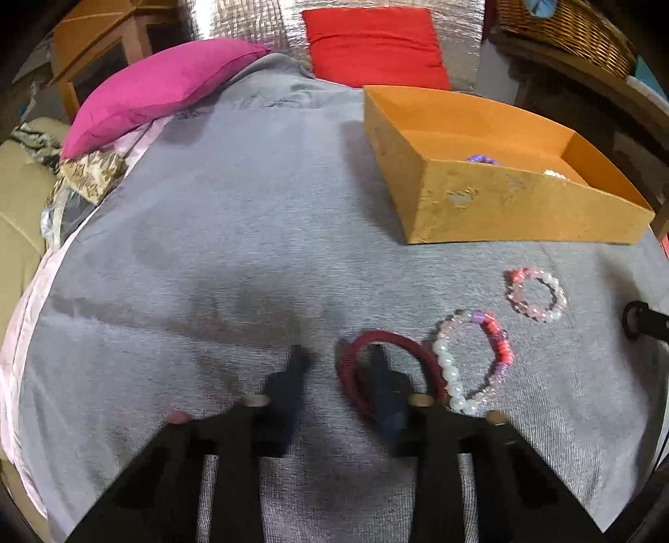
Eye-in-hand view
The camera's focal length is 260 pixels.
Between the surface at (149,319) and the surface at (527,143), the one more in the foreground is the surface at (149,319).
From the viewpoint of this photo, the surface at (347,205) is 7.6 in away.
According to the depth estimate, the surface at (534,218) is 5.4 in from the camera.
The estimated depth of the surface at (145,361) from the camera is 5.0 in.
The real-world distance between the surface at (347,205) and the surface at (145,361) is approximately 7.3 in.
